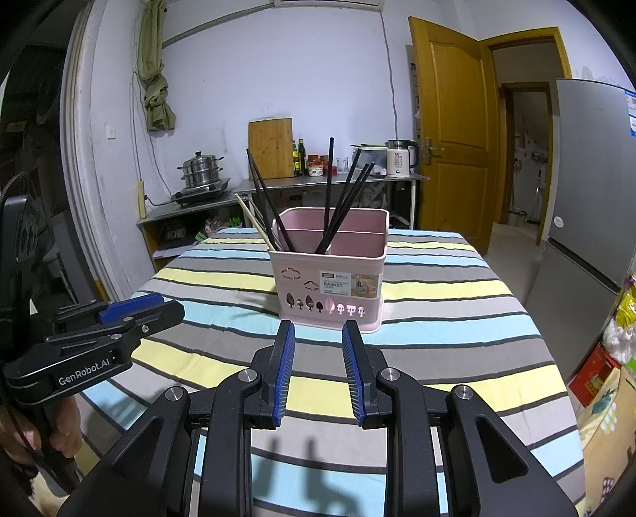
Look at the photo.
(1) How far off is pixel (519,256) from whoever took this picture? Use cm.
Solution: 184.7 cm
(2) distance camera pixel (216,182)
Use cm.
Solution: 135.4 cm
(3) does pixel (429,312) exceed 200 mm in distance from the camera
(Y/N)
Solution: Y
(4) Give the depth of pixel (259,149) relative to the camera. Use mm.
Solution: 1551 mm
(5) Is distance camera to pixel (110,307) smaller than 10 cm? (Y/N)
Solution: N
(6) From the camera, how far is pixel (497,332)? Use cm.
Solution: 26.0 cm
